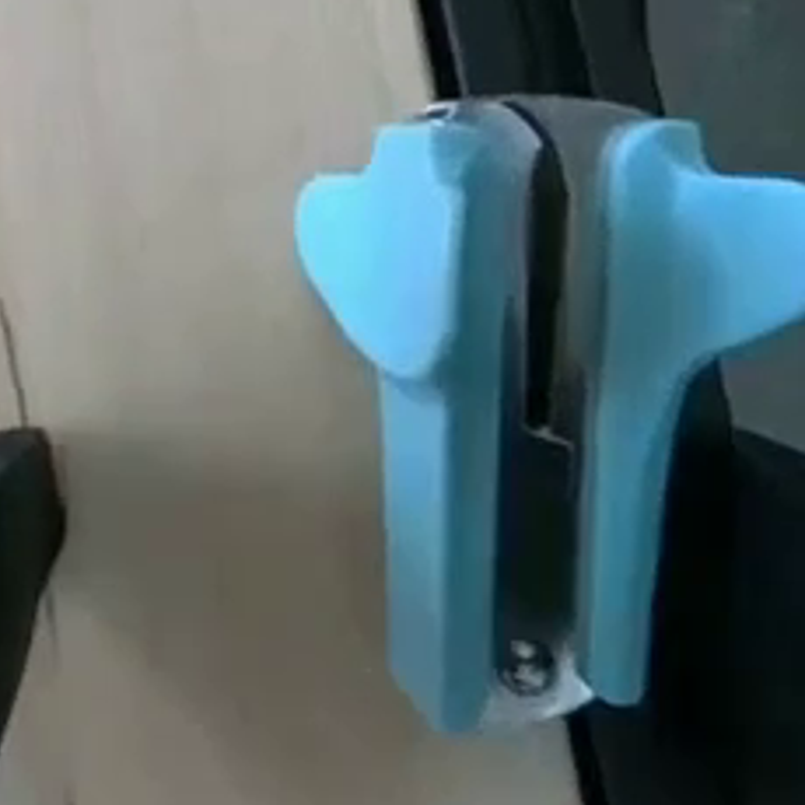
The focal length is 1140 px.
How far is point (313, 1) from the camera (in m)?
0.109
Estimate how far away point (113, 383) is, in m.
0.106
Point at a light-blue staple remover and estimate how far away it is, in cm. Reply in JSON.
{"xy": [544, 260], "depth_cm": 8.8}
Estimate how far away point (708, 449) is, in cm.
9.7
